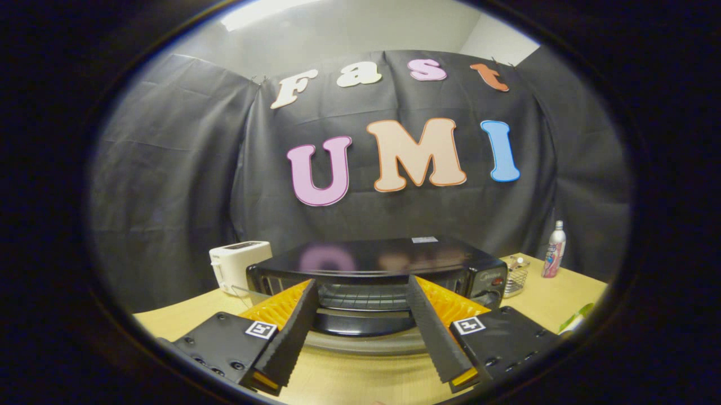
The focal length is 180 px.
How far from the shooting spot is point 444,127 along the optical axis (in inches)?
23.87

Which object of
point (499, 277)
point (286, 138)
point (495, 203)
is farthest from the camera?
point (286, 138)

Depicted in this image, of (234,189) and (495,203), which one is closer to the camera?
(495,203)

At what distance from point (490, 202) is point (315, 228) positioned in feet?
2.326

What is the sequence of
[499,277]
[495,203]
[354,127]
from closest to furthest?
[499,277]
[495,203]
[354,127]

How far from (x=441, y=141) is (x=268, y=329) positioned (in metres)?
0.739

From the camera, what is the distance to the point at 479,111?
1.894ft

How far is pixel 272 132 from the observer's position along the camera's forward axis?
77.7 cm

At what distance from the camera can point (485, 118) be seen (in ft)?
1.882

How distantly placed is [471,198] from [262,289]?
0.694 meters

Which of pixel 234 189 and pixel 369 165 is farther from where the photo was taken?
pixel 234 189

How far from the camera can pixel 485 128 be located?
57.6cm

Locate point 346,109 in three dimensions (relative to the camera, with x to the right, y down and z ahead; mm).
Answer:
(-82, -508, 696)

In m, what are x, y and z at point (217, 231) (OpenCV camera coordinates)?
(-0.686, 0.115, 0.648)

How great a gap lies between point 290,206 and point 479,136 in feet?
2.832

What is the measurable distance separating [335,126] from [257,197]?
0.512 meters

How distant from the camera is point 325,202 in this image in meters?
0.711

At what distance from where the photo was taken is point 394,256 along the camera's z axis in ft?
0.827

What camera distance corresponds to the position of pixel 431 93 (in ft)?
2.030

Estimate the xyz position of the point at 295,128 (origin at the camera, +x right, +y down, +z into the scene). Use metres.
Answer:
(-0.329, -0.444, 0.752)

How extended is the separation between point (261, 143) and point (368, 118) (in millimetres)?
554

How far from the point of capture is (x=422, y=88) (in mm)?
626

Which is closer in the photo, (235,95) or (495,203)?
(495,203)
